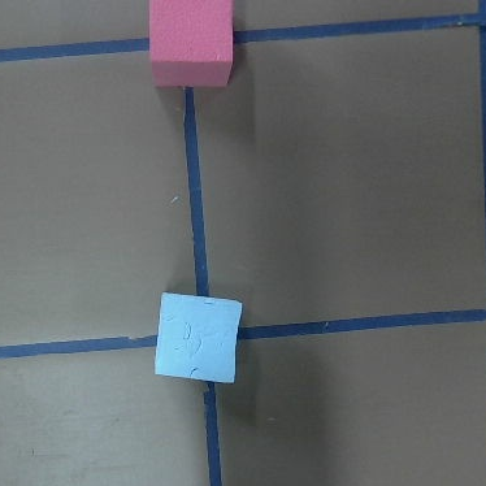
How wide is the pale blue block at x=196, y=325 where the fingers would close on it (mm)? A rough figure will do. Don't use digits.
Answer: Fifty-eight millimetres
